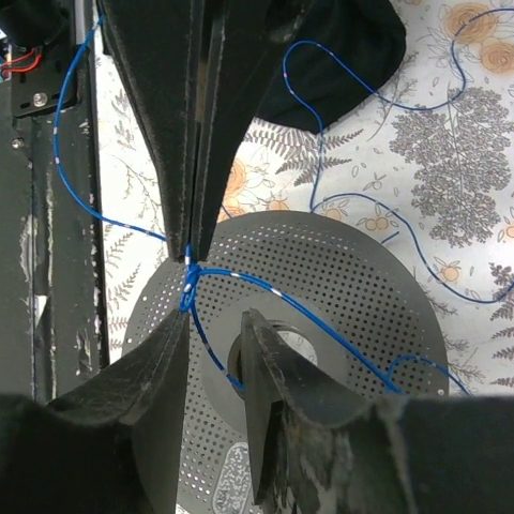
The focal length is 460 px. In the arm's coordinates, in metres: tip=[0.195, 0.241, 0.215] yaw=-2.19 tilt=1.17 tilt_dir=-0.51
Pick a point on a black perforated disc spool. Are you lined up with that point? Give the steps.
Black perforated disc spool: pixel (302, 251)
Going straight down, the gripper lands at: (285, 364)
Offset right in the image ~ 0.020 m
Offset up in the image ~ 0.066 m
Image right, in the arm's axes = (cos(yaw), sin(yaw)) = (cos(-2.19), sin(-2.19)) = (-0.580, -0.814)
Image up, in the arm's axes = (-sin(yaw), cos(yaw)) = (0.814, -0.580)
Move = offset right * image right + offset up * image up = 0.020 * (-0.580, -0.814) + 0.066 * (0.814, -0.580) = (0.042, -0.055) m
Goal = tip + move = (0.195, 0.241) + (0.042, -0.055) = (0.237, 0.186) m
Length of the move = sqrt(0.042**2 + (-0.055)**2) = 0.069 m
Lined up (within 0.02 m)? 0.069 >= 0.02, so no
